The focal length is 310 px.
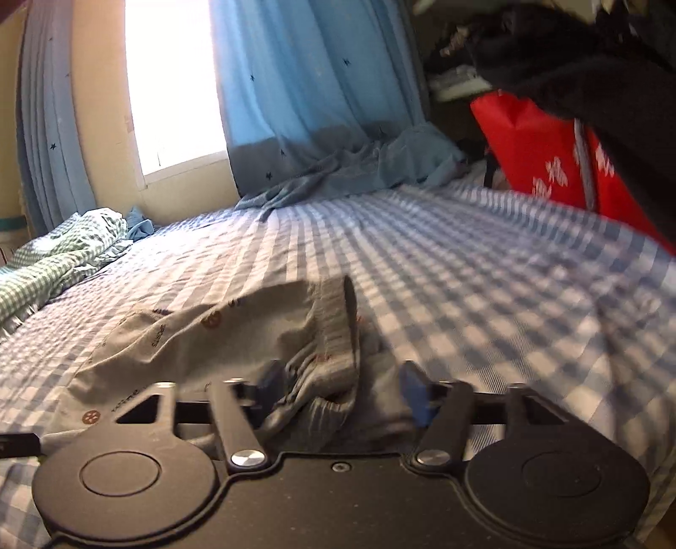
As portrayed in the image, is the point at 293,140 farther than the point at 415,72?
Yes

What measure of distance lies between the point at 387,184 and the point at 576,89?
860 millimetres

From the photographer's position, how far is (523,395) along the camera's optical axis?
0.257 ft

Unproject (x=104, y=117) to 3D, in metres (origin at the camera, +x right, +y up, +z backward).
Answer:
(-1.205, 0.875, -1.072)

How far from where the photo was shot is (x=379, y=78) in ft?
3.994

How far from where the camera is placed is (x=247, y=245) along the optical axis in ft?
2.140

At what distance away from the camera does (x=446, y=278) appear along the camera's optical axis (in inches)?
13.66

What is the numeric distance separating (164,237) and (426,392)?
1200mm

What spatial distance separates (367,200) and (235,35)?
113.6cm

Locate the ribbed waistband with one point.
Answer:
(334, 338)

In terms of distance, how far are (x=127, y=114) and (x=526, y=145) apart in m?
1.650

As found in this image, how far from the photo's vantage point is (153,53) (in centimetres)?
103.0

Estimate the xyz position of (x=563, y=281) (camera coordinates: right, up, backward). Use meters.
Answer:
(0.236, 0.009, -0.278)

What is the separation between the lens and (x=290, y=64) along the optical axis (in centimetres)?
117.9

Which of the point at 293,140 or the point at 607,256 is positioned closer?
the point at 607,256

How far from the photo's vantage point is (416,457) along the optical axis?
5.6 centimetres

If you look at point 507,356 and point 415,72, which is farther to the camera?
point 415,72

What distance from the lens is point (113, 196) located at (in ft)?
4.077
